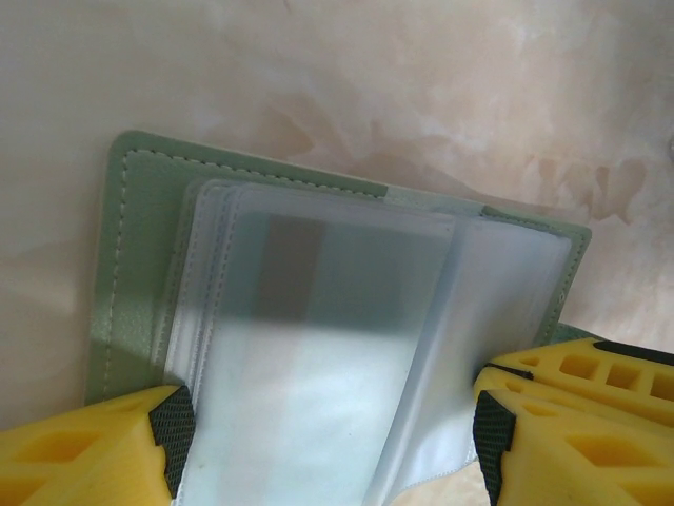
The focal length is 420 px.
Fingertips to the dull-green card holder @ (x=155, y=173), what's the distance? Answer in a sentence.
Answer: The dull-green card holder @ (x=155, y=173) sits 6.2 cm from the gripper's fingertips.
